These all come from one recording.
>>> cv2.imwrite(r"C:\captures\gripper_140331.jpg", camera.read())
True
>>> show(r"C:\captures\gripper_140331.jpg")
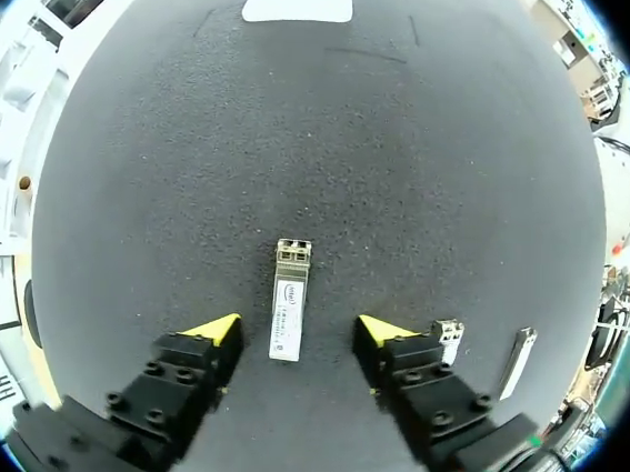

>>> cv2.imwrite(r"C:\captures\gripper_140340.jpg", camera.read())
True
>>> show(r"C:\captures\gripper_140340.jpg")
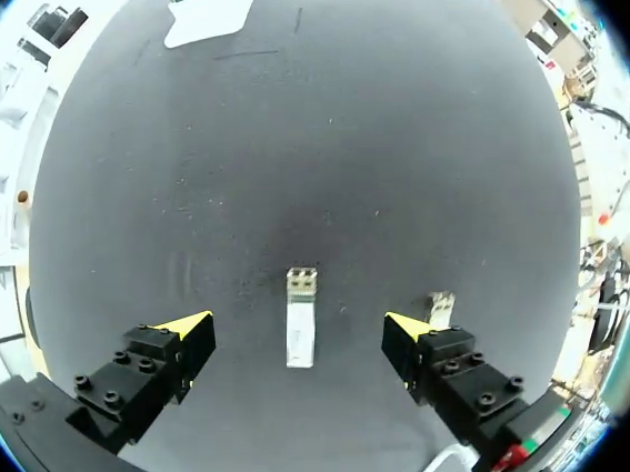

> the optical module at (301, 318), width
0.6 in
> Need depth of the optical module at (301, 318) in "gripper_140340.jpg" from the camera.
4.7 in
